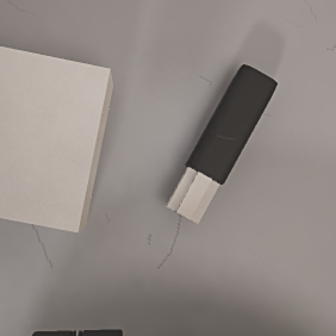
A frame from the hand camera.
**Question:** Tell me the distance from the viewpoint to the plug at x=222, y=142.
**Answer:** about 17.3 centimetres

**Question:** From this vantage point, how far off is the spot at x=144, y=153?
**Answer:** about 18.4 centimetres

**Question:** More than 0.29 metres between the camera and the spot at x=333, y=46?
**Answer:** no

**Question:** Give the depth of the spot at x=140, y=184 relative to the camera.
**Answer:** about 18.4 centimetres

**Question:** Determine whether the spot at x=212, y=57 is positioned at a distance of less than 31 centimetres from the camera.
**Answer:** yes

